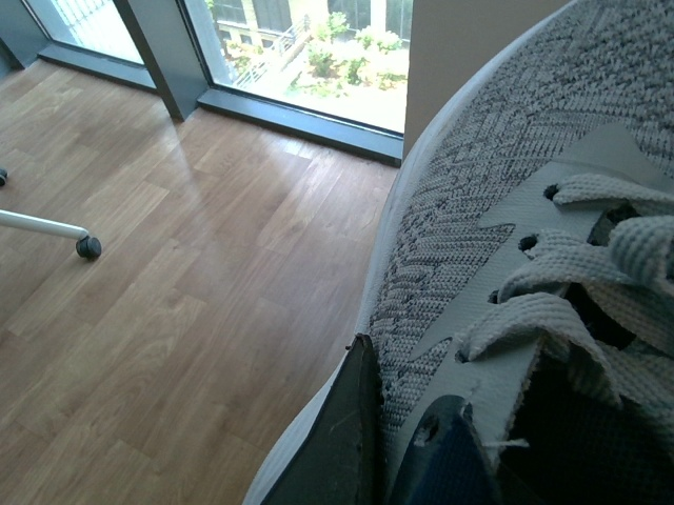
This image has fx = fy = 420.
> hey which is further back, the point at [520, 471] or the caster wheel at [90, 247]
Return JSON.
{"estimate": "caster wheel at [90, 247]"}
> Could you work out the distance between the point at [96, 220] and the caster wheel at [90, 247] (cm)? Return JSON.
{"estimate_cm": 17.6}
> What's the 3D distance the point at [222, 200] to the point at [14, 295] (cm)? Return JSON.
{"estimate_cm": 58.2}
